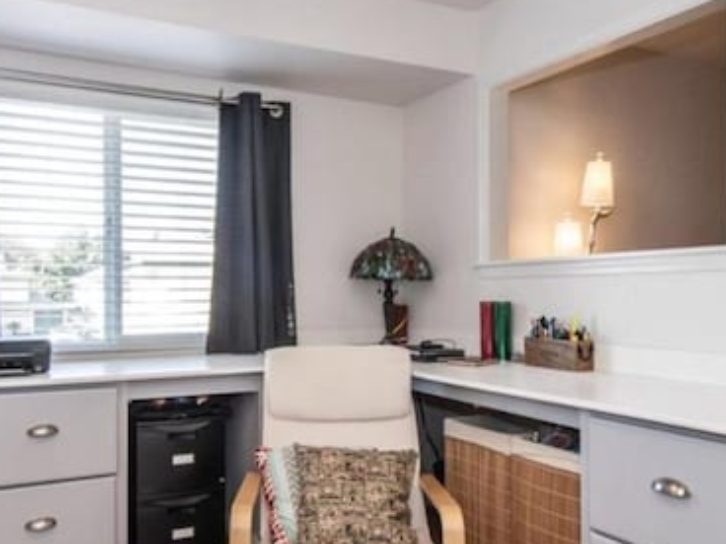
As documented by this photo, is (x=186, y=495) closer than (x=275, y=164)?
Yes

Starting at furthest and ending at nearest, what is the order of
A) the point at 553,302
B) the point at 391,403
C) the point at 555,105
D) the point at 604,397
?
the point at 555,105 > the point at 553,302 > the point at 391,403 > the point at 604,397

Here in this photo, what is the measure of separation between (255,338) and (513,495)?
1.55m

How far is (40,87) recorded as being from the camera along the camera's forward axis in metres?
3.15

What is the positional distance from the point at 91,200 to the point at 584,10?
2246 millimetres

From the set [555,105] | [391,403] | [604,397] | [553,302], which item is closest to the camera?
[604,397]

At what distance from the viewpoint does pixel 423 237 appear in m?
3.78

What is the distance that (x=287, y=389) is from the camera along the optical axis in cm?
245

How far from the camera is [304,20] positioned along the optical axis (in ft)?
9.87

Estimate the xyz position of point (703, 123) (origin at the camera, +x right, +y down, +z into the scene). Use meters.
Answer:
(1.85, -0.81, 3.86)

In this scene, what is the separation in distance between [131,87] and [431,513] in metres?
2.29

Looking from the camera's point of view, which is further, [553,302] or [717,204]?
[717,204]

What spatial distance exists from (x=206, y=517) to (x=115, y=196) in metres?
1.50

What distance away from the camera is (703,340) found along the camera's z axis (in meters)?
2.29

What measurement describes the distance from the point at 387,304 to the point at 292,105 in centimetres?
113

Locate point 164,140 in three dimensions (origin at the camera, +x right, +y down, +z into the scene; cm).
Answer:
(-94, -62, 345)

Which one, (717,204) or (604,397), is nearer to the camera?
(604,397)

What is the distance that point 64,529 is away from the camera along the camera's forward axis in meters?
2.59

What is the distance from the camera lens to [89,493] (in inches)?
104

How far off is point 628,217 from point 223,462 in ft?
7.89

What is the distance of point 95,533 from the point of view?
2640 millimetres

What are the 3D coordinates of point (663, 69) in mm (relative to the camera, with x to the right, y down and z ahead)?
(1601, -1073, 3788)

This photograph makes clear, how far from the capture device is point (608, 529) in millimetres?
1920
